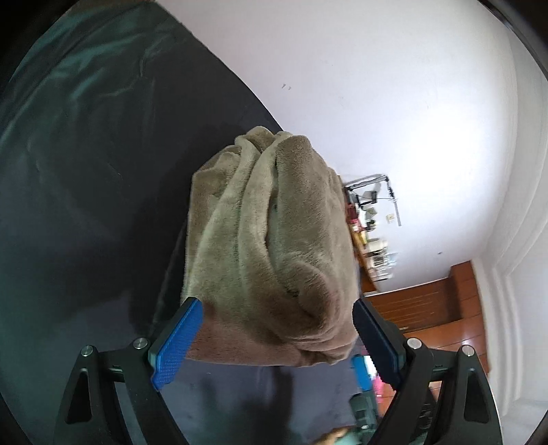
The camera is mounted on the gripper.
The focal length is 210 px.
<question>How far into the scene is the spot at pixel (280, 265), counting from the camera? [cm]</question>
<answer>13.0 cm</answer>
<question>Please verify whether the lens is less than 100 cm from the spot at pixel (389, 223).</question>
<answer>No</answer>
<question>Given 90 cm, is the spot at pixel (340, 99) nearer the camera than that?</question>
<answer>No</answer>
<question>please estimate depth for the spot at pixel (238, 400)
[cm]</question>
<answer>17.1 cm</answer>
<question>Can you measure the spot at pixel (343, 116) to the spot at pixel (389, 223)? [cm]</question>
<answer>145.1 cm</answer>
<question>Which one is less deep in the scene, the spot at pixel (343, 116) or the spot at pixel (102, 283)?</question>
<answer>The spot at pixel (102, 283)</answer>
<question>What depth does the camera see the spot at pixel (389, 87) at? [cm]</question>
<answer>107.7 cm</answer>
